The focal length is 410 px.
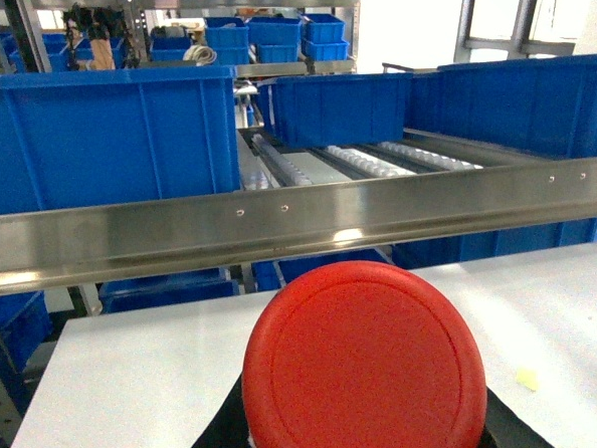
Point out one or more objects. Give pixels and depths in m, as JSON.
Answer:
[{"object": "large blue bin", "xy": [100, 139], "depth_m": 0.476}, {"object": "red button", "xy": [367, 375], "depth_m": 0.064}]

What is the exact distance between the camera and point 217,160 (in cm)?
50.1

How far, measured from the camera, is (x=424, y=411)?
62mm

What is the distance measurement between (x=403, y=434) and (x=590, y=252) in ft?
2.702

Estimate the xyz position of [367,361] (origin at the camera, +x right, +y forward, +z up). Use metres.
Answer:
(0.011, 0.065, -0.022)

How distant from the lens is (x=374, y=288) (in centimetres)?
6.8

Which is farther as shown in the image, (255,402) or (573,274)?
(573,274)

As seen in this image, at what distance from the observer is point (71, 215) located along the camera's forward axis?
48.1 cm

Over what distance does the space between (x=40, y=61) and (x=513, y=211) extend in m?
1.064

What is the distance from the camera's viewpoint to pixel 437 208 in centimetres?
58.5

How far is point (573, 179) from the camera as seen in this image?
0.615 meters

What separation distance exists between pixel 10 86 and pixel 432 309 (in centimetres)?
50.2

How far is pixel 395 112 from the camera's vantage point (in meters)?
1.016

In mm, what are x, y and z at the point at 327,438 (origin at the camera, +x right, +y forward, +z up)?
(4, 60, -32)

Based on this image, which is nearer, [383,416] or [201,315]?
[383,416]

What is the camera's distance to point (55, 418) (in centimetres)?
43.2

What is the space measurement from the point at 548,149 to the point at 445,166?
0.172 meters

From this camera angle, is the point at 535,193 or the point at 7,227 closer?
the point at 7,227
